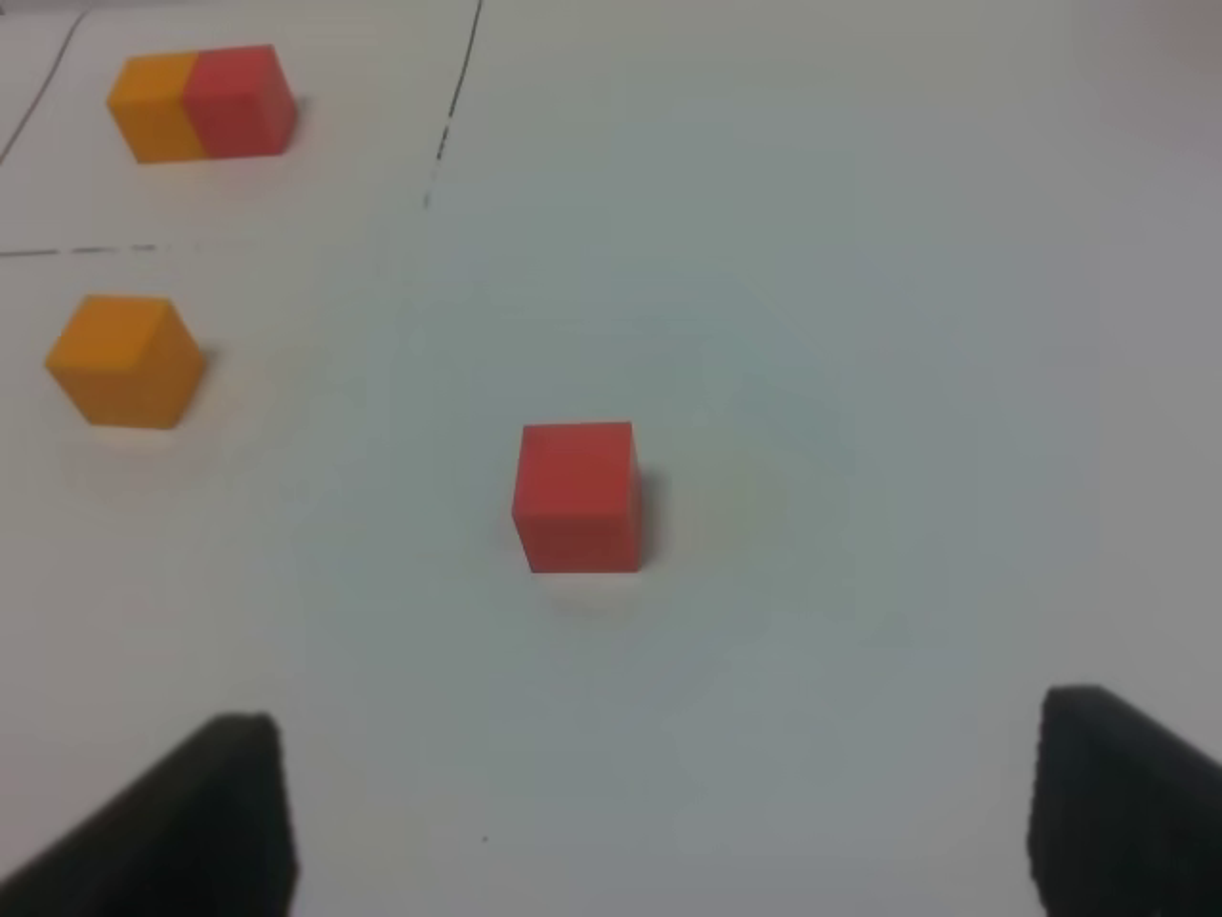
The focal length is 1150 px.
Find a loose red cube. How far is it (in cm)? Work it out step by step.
Position in the image: (577, 497)
Endpoints: (577, 425), (577, 572)
Span in pixels = 572 - 425 = 147 px
Physical span: about 5.4 cm
Distance = focal length * physical span / span in pixels = 1150 * 5.4 / 147 = 42.2 cm
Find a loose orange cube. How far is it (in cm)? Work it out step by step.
Position in the image: (125, 360)
Endpoints: (121, 427), (130, 297)
Span in pixels = sqrt((130 - 121)^2 + (427 - 297)^2) = 130 px
Physical span: about 5.5 cm
Distance = focal length * physical span / span in pixels = 1150 * 5.5 / 130 = 48.7 cm
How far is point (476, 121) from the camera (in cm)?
61.1
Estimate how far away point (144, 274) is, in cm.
56.2
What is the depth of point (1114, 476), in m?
0.422
